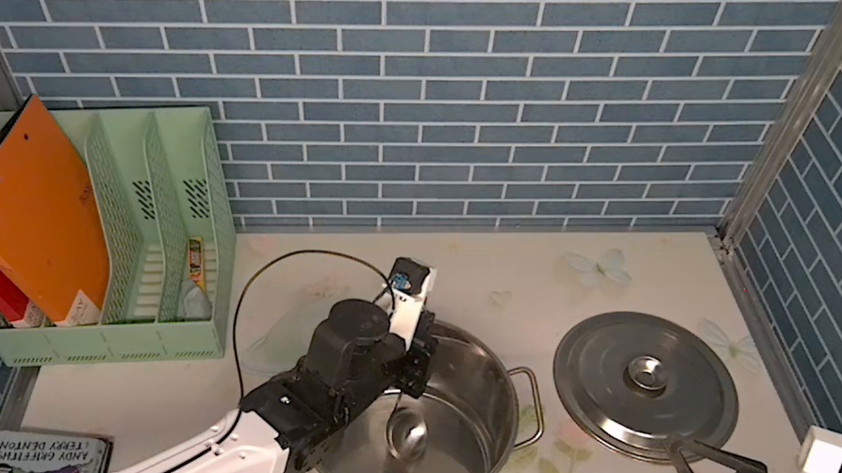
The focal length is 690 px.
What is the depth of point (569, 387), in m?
1.033
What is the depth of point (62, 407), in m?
1.027
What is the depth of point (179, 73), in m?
1.027
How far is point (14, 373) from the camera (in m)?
1.089
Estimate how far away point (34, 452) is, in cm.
90.0
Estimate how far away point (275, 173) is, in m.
1.171
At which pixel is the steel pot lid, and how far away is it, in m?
(645, 387), 1.008 m
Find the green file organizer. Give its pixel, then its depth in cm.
(163, 191), 111.4 cm
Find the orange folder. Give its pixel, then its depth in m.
(34, 205), 1.026 m
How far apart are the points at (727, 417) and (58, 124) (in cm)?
106.6
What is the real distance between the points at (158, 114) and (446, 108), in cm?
43.0
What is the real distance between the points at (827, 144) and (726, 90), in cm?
16.2
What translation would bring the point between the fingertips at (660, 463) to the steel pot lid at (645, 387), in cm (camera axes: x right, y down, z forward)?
16.4, 0.3, 45.4
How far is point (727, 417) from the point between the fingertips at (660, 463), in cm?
53.1
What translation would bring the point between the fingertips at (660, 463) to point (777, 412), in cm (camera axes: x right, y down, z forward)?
36.2, 4.1, 46.4
